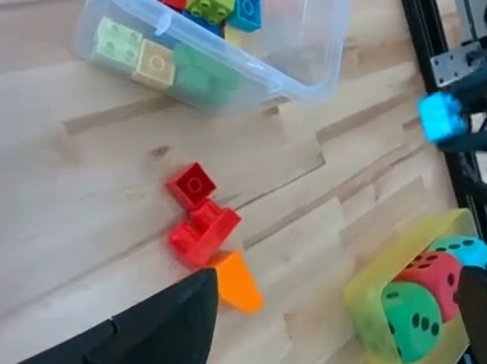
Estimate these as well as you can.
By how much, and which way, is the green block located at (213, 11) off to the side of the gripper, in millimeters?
Left: 93 millimeters.
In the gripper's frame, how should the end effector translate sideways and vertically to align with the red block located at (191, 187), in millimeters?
Left: 118 millimeters / down: 54 millimeters.
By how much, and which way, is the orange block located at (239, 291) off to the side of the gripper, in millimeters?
Left: 75 millimeters.
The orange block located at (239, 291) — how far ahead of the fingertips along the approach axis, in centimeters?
About 24.8 centimeters.
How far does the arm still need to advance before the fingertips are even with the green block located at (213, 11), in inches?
About 12.1 inches.
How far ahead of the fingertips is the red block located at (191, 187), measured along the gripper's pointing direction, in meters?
About 0.272 meters.
